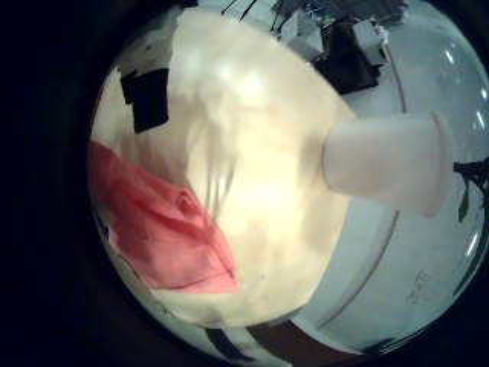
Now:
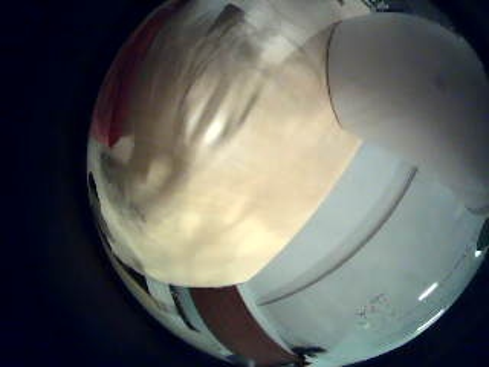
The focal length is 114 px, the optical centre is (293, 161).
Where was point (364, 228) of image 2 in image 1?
[384, 228]
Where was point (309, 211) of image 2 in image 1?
[337, 234]
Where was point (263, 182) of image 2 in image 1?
[314, 232]
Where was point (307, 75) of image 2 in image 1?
[320, 187]
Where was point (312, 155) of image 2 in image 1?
[330, 210]
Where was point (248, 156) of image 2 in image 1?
[308, 226]
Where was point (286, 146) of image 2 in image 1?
[319, 214]
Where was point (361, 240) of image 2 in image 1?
[385, 238]
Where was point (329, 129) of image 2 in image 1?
[333, 196]
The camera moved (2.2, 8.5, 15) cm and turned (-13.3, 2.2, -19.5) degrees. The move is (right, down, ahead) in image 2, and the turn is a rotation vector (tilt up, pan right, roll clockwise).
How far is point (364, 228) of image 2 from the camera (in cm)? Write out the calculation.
Match in image 1: (384, 228)
Lens distortion: too large to triangulate
Estimated depth ≈ 46.8 cm
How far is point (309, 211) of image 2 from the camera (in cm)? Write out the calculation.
Match in image 1: (337, 234)
Lens distortion: too large to triangulate
Estimated depth ≈ 20.0 cm
